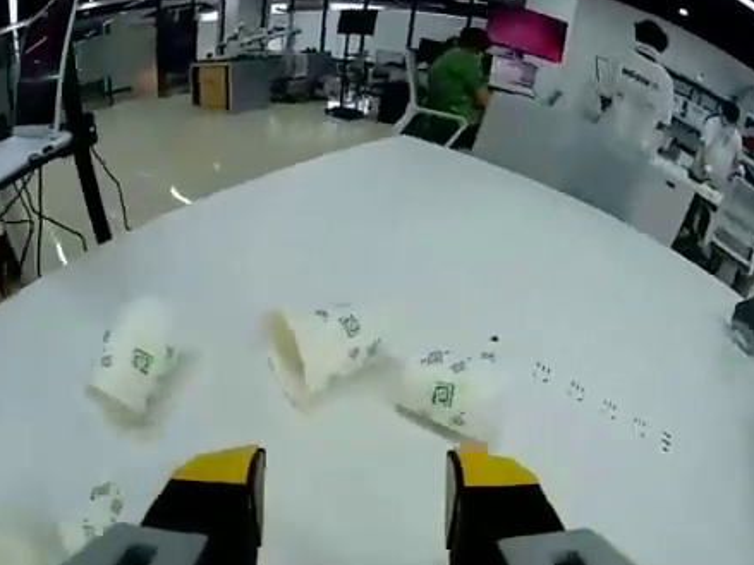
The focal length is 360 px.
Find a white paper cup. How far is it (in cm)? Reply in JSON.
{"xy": [322, 346], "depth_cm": 24.6}
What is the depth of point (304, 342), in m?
0.240
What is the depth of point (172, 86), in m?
4.883
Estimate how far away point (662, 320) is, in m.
0.387
